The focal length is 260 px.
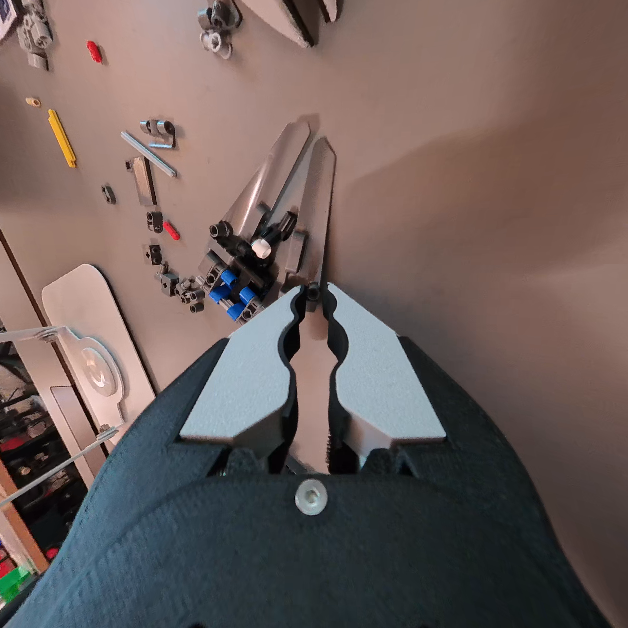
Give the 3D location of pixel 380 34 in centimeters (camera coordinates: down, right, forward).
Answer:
(-11.7, 2.8, 11.1)

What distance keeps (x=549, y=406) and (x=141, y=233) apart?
0.952ft

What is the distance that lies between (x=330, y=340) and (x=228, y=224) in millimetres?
102

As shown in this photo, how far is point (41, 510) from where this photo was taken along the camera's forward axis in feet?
3.968

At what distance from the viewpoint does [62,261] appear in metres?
0.290

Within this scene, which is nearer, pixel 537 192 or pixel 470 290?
pixel 537 192

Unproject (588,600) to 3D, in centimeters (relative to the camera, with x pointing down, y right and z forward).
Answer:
(4.5, 4.3, 4.1)

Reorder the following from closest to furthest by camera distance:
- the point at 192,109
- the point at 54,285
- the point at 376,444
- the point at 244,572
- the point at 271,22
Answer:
1. the point at 244,572
2. the point at 376,444
3. the point at 271,22
4. the point at 192,109
5. the point at 54,285

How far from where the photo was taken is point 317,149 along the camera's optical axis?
0.136 metres

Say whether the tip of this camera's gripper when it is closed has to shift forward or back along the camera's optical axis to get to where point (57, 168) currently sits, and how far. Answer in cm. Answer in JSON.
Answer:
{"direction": "forward", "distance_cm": 9.1}

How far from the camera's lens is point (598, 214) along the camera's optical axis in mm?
97

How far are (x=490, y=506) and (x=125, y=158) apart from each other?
0.914 feet

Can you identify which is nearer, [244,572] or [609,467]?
[244,572]

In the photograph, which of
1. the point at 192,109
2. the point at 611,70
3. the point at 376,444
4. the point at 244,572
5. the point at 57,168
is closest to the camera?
the point at 244,572

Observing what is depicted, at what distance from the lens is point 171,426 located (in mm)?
65

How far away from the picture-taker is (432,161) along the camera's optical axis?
115 mm

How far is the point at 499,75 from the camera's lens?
0.098m

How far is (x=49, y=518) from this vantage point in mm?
1209

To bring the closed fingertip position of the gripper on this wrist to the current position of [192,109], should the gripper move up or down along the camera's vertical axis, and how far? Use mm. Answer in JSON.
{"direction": "up", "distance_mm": 110}

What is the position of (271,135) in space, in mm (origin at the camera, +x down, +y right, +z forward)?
(-98, -23, 145)

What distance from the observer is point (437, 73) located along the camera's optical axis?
10.6 cm

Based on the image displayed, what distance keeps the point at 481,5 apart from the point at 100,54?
0.234m

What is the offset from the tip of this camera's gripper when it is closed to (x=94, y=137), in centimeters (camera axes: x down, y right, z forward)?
(-12.4, -17.4, 5.7)

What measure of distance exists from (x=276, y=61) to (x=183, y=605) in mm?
193

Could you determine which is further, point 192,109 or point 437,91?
point 192,109

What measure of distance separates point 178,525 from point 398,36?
173 millimetres

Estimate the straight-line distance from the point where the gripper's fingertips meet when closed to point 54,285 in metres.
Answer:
0.341
